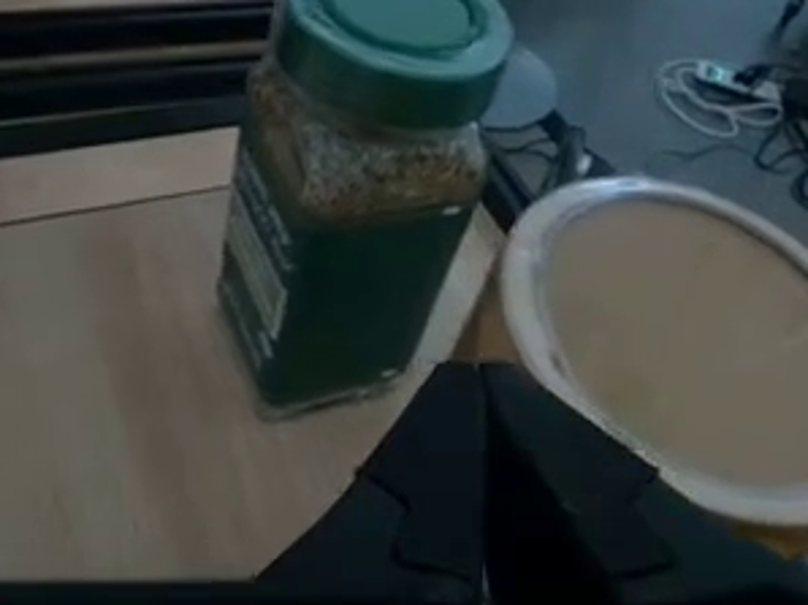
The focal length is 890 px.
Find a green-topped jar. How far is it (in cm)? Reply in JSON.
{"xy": [375, 77], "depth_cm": 15.6}
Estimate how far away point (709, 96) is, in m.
2.154
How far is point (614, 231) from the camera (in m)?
0.136
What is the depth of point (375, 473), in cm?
7.5
